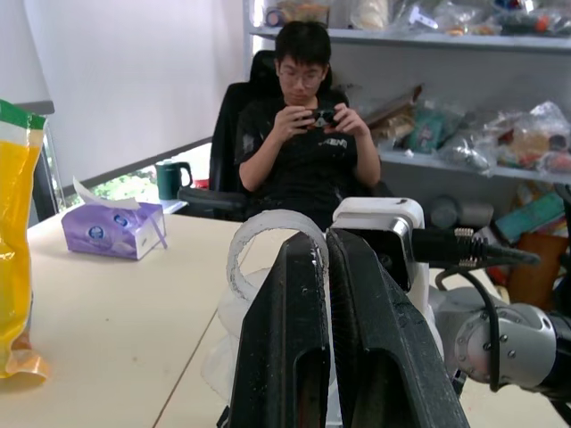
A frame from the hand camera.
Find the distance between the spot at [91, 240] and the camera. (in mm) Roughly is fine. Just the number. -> 533
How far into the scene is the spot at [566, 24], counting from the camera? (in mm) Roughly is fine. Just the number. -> 1160
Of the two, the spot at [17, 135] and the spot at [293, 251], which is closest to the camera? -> spot at [293, 251]
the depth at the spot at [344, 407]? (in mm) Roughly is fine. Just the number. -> 66
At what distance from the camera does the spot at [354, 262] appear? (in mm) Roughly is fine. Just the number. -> 76
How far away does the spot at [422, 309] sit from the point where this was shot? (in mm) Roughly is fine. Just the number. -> 194
